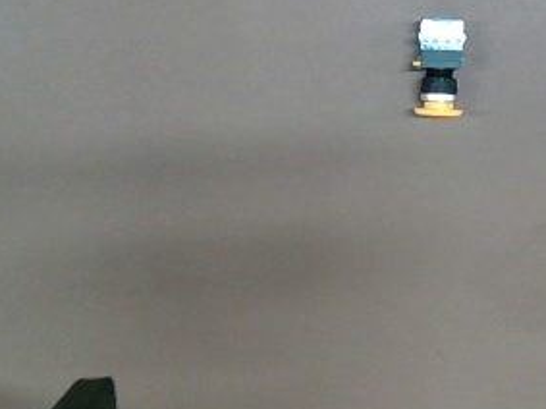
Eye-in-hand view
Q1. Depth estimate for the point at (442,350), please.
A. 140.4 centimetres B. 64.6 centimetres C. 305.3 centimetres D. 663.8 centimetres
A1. B

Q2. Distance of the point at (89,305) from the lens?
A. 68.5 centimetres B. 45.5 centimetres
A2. A

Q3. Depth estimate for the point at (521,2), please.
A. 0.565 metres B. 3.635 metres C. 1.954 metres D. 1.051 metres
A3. A

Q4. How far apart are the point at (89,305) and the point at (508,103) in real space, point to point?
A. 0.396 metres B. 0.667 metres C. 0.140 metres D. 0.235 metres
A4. A

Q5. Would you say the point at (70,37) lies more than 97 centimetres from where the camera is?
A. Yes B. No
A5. B

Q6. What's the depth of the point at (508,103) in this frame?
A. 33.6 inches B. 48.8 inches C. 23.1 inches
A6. C

